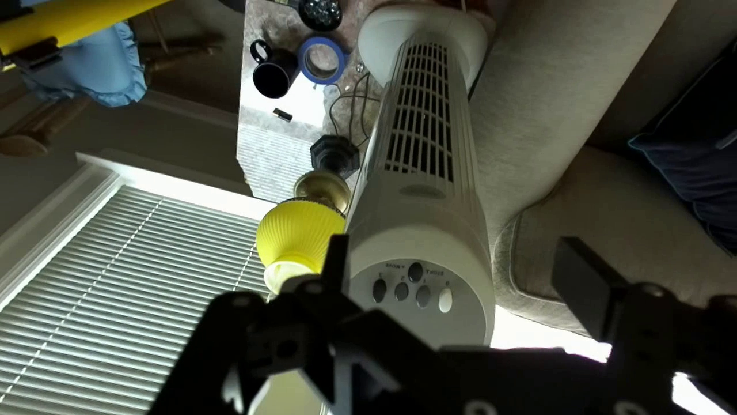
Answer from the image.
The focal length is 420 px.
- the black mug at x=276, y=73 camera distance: 94.5 centimetres
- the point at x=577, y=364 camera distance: 9.2 centimetres
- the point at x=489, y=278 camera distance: 33.7 centimetres
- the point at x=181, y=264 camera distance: 114.1 centimetres
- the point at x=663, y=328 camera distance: 9.5 centimetres
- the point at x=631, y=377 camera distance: 7.7 centimetres
